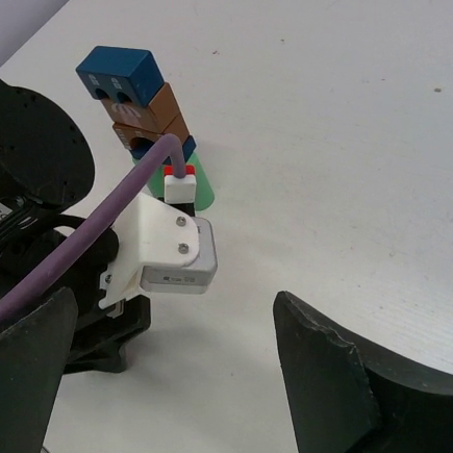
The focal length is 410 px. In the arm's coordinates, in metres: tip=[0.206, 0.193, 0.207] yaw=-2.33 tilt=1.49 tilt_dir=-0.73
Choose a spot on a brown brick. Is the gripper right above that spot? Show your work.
Brown brick: at (159, 107)
Spot straight below the gripper: (264, 418)
Gap right in the image ≈ -0.041 m
Gap up in the image ≈ 0.209 m
Image right, in the arm's axes = (cos(yaw), sin(yaw)) = (cos(-2.33), sin(-2.33)) = (-0.688, -0.725)
Image up, in the arm's axes = (-sin(yaw), cos(yaw)) = (0.725, -0.688)
Move = gap right × image right + gap up × image up = -0.041 × (-0.688, -0.725) + 0.209 × (0.725, -0.688) = (0.180, -0.114) m
Goal = tip + move = (0.206, 0.193) + (0.180, -0.114) = (0.386, 0.079) m
Length of the move = √(0.180² + (-0.114)²) = 0.213 m
Lined up (within 0.02 m)? 0.213 ≥ 0.02, so no
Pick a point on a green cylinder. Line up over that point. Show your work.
Green cylinder: at (203, 190)
Spot straight below the gripper: (264, 418)
Gap right in the image ≈ -0.036 m
Gap up in the image ≈ 0.209 m
Image right, in the arm's axes = (cos(yaw), sin(yaw)) = (cos(-2.33), sin(-2.33)) = (-0.688, -0.725)
Image up, in the arm's axes = (-sin(yaw), cos(yaw)) = (0.725, -0.688)
Move = gap right × image right + gap up × image up = -0.036 × (-0.688, -0.725) + 0.209 × (0.725, -0.688) = (0.176, -0.118) m
Goal = tip + move = (0.206, 0.193) + (0.176, -0.118) = (0.382, 0.075) m
Length of the move = √(0.176² + (-0.118)²) = 0.212 m
Lined up before moving (within 0.02 m)? 0.212 ≥ 0.02, so no
